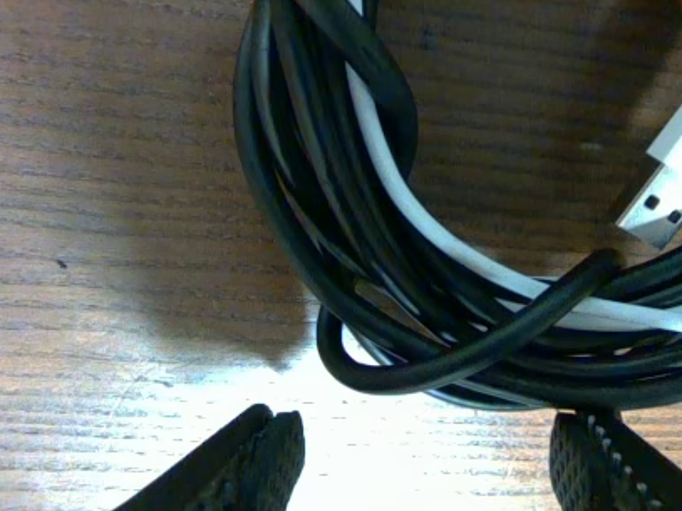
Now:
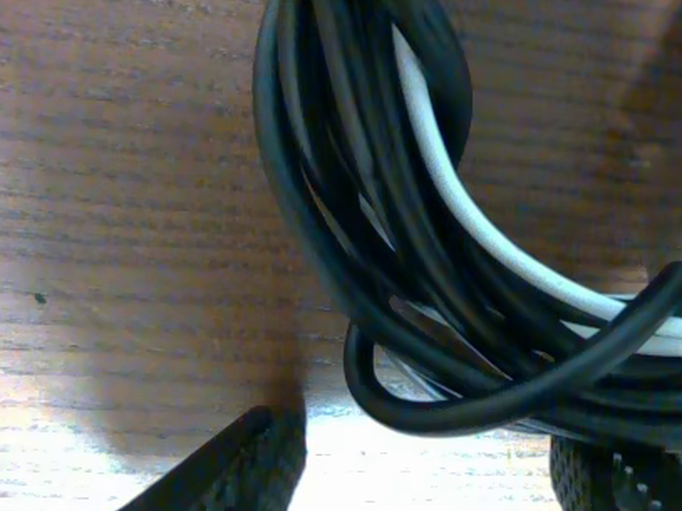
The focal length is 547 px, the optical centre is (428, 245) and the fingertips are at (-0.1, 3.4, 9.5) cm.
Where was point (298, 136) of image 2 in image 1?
[270, 142]
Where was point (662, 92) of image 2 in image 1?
[610, 82]
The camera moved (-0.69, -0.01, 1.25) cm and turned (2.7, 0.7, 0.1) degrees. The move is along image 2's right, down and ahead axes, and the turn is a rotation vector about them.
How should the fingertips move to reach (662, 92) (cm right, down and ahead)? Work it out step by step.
Match in image 1: (610, 82)
Lens distortion: small
Without the rotation = (610, 82) rotated by (-2.7, -0.7, -0.1) degrees = (600, 110)
Disparity in x = 600 - 662 = -62 px
Pixels from centre = 600 - 428 = 172 px
Depth = (focal length · move right - pixels from centre · move ahead) / disparity = (547 · (-0.69) - 172 · 1.25) / (-62) = (-377.43 - 215) / (-62) = -592.43 / (-62) = 9.6 cm
Right of the camera = (x - centre x) · depth / focal length = (662 - 428) · 9.6 / 547 = 4.1 cm
Down from the camera = (y - centre y) · depth / focal length = (92 - 245) · 9.6 / 547 = -2.7 cm
From the fingertips = (right, down, depth) - fingertips = (4.1, -2.7, 9.6) - (-0.1, 3.4, 9.5) = (4.2, -6.1, 0.1) cm
Between the fingers? no
